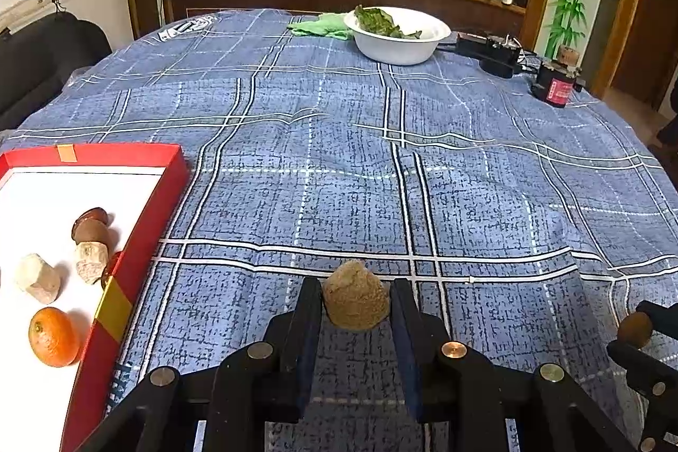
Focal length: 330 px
<question>I need the width of the rough tan chunk at (355, 296). In inches, please. Round it.</question>
<answer>~1 inch</answer>
<question>Depth reading at the rough tan chunk at (355, 296) in inches? Round it.</question>
<answer>~4 inches</answer>
